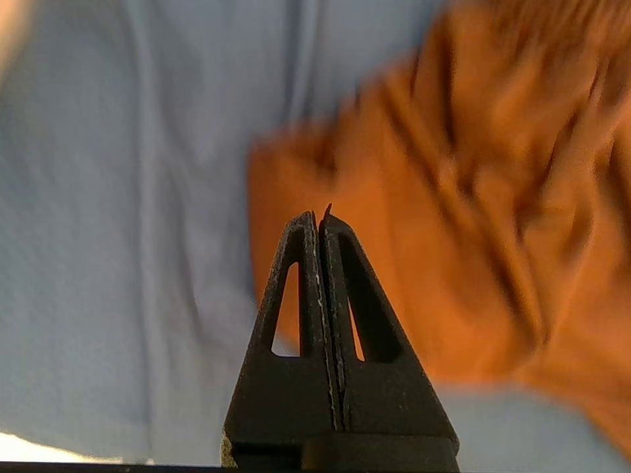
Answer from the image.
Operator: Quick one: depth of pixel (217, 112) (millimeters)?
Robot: 254 mm
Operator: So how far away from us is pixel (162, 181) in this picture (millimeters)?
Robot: 249 mm
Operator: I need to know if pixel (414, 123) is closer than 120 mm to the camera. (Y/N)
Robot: N
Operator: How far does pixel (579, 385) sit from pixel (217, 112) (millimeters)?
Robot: 358 mm
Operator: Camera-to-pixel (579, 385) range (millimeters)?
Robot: 366 mm
